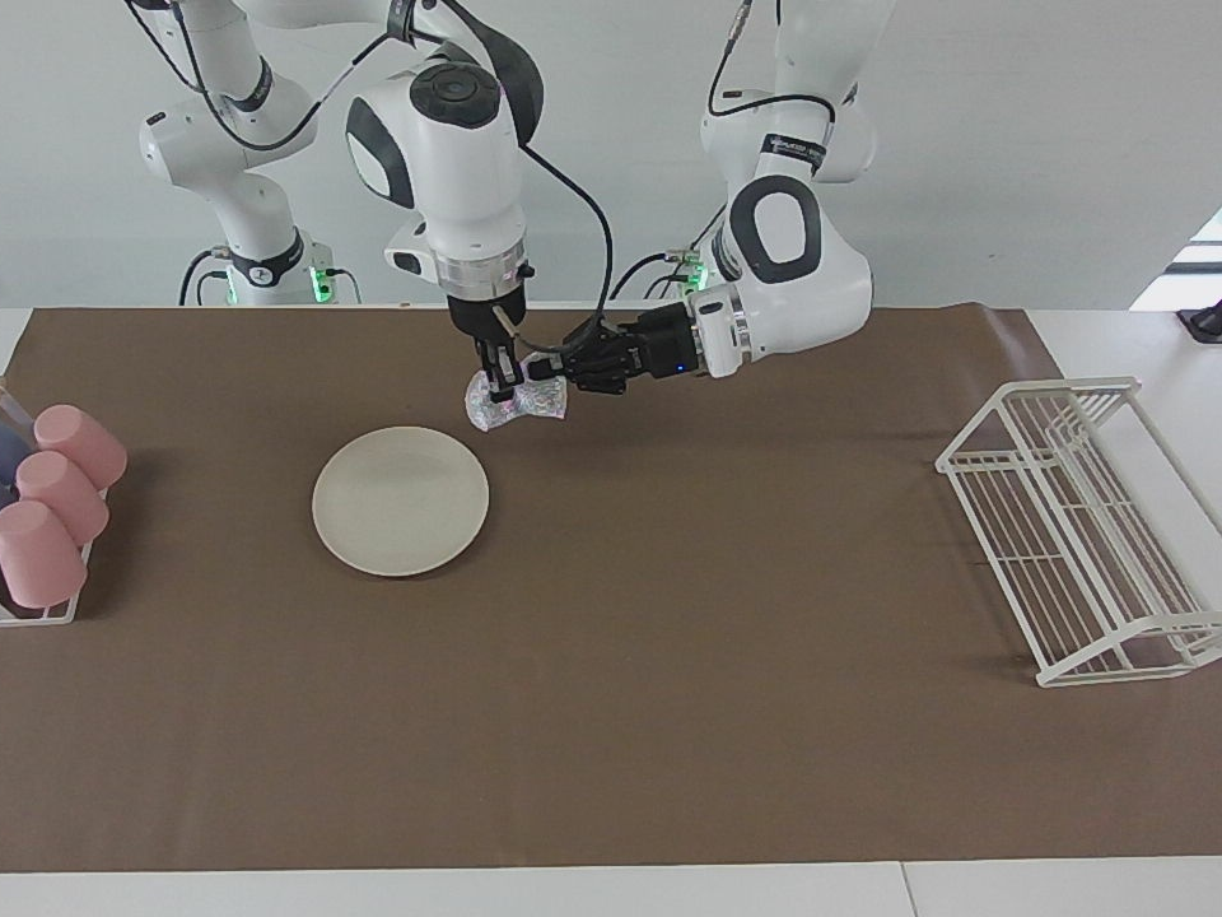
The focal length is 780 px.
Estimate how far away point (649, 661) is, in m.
0.915
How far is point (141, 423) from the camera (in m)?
1.102
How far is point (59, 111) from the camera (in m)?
1.596
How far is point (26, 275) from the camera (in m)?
1.933
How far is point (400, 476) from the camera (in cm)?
104.8
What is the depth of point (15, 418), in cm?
94.1
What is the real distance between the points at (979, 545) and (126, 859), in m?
1.045
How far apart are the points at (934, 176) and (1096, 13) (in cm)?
39.3
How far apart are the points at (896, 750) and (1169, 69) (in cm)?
165.9
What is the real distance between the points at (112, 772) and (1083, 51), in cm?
211.1
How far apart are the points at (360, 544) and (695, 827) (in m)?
0.502
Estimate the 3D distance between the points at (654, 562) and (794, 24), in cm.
61.3
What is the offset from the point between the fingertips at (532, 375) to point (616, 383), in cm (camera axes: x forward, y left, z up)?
1.5, -9.5, -0.8
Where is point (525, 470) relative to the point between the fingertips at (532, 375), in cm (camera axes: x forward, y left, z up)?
20.6, 0.5, -10.9
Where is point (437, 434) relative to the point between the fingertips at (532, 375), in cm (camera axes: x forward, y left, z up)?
21.2, 12.5, -6.0
